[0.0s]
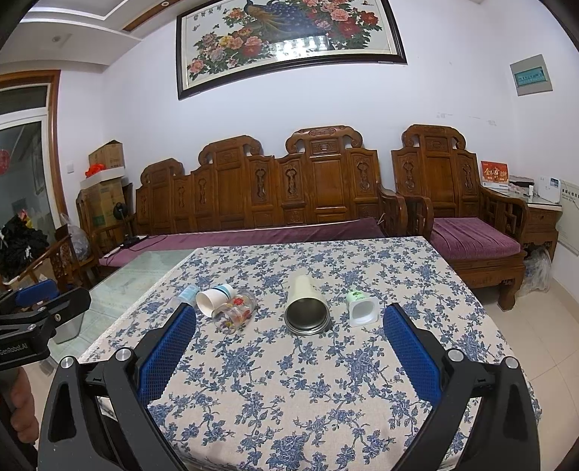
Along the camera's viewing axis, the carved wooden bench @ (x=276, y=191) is 1.6 m out.
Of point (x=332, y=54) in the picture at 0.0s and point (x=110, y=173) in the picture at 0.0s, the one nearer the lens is point (x=332, y=54) in the picture at 0.0s.
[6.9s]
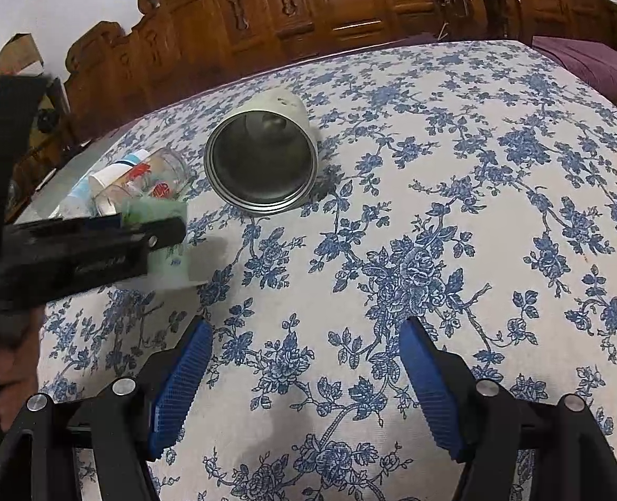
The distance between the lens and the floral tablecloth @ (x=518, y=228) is 0.2 m.
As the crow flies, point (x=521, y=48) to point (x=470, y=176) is 0.5 m.
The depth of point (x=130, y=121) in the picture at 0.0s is 1.7 m.
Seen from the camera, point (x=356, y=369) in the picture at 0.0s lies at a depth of 0.3 m.
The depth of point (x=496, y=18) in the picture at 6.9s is 0.6 m.
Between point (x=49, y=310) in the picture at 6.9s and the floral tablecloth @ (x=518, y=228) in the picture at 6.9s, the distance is 0.5 m.
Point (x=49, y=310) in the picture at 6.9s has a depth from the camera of 0.3 m.
